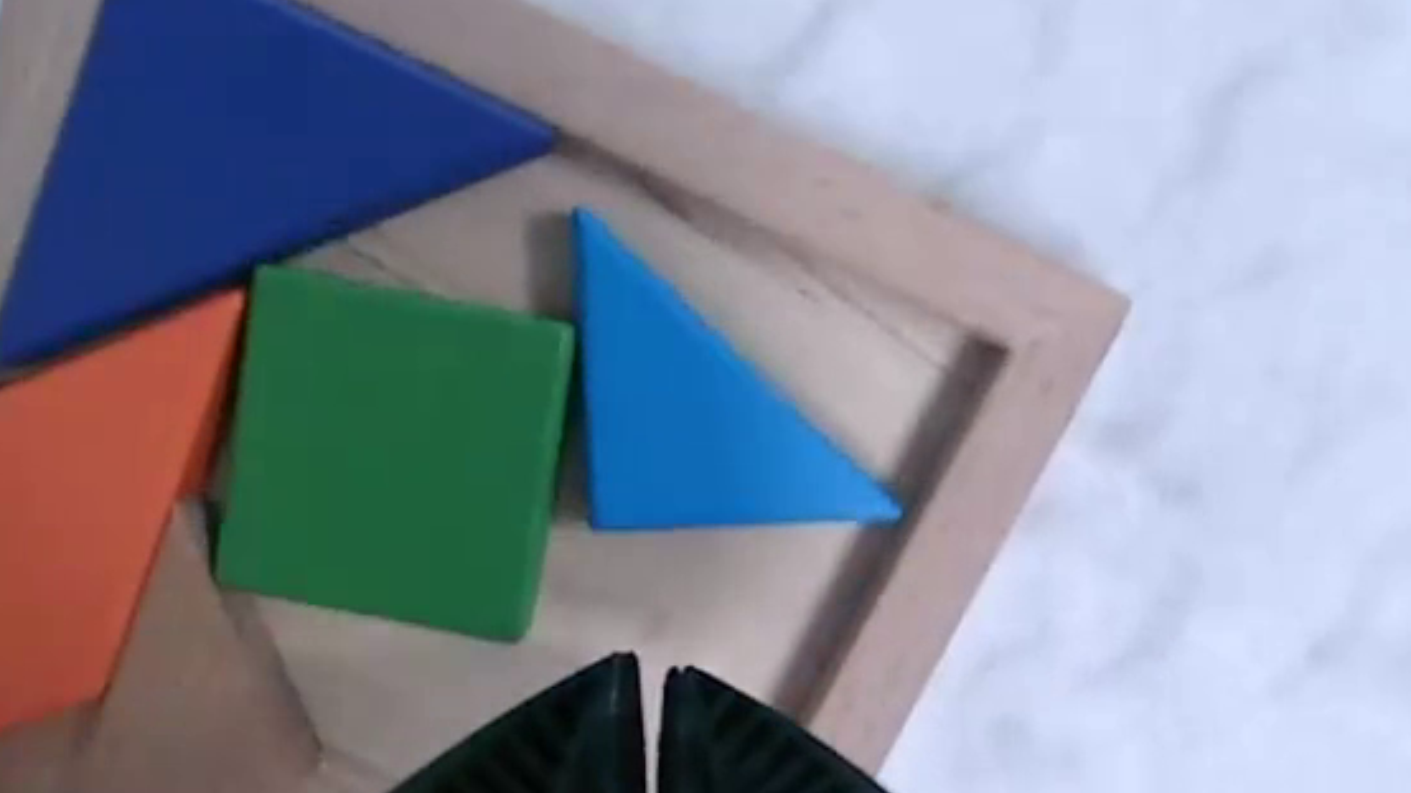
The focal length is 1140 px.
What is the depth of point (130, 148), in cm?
12.2
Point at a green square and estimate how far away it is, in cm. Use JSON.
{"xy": [395, 448], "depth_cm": 12.5}
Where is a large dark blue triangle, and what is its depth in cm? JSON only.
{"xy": [245, 133], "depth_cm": 11.9}
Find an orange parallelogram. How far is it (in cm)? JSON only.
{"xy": [39, 537], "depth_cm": 13.1}
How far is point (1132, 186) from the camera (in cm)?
12.5
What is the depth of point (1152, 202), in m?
0.126
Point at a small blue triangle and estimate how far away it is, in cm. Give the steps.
Position in the image: (690, 413)
Opposite edges: (590, 521), (743, 358)
Size in the image = sqrt((743 - 590)^2 + (521 - 358)^2) = 224 px
True size ≈ 2.4 cm
Depth = focal length * true size / size in the image = 1140 * 2.4 / 224 = 12.2 cm
